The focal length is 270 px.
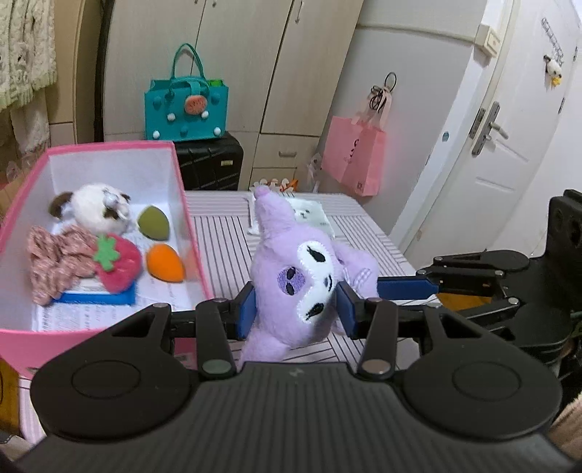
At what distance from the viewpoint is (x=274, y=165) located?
1383mm

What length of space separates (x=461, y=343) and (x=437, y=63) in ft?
3.265

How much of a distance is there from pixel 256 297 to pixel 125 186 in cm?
33.3

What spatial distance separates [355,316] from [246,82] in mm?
1139

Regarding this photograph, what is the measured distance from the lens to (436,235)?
108.4 cm

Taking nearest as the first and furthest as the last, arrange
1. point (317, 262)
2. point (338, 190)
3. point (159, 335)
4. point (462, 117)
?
point (159, 335), point (317, 262), point (462, 117), point (338, 190)

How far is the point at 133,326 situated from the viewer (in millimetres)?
76

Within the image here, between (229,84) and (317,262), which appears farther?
(229,84)

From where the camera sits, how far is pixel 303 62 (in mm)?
1070

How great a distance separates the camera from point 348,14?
3.185 ft

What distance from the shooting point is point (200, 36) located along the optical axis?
0.812m

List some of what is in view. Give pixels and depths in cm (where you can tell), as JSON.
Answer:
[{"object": "olive-green teardrop sponge", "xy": [155, 222], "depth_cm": 33.7}, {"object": "white-and-brown plush animal", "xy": [98, 211], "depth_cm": 27.8}, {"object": "green leaf", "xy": [116, 266], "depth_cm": 23.4}, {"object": "orange teardrop sponge", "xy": [166, 267], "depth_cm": 28.8}, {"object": "crumpled pink knitted cloth", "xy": [58, 262]}]

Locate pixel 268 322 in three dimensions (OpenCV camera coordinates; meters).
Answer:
(-0.014, 0.052, 0.138)

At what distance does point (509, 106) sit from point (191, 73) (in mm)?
1253

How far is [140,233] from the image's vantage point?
1.130 feet

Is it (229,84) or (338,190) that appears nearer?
(229,84)

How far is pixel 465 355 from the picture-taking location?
0.181 ft

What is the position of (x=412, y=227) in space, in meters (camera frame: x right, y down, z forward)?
(0.477, 0.016, 1.021)
